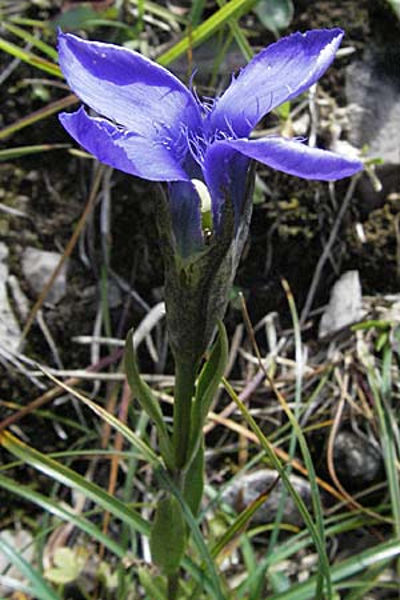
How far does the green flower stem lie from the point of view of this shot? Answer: 204mm
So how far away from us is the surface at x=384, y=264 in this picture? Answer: 301mm
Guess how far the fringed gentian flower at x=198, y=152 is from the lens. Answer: 192mm
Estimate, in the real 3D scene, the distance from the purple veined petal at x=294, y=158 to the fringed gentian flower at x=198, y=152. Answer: 30mm
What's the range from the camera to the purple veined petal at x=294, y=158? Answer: 166mm
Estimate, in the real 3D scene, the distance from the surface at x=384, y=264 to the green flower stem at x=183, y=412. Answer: 111mm
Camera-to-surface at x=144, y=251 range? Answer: 296mm
